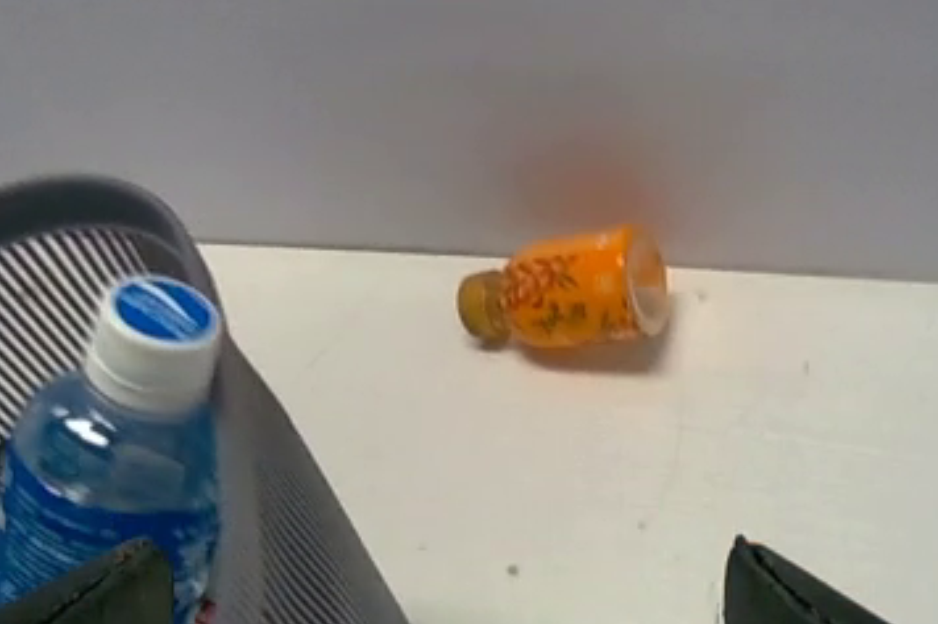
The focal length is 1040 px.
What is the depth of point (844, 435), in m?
0.550
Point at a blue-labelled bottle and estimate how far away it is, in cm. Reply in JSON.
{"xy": [106, 462], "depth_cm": 26.7}
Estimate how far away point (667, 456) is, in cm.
57.1
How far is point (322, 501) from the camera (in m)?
0.354
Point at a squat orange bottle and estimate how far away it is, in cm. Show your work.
Location: (575, 290)
Endpoints: (458, 306), (664, 278)
Span in pixels = sqrt((664 - 458)^2 + (306 - 278)^2) = 208 px
True span: about 12.4 cm
Depth = focal length * true span / span in pixels = 1040 * 12.4 / 208 = 62.0 cm
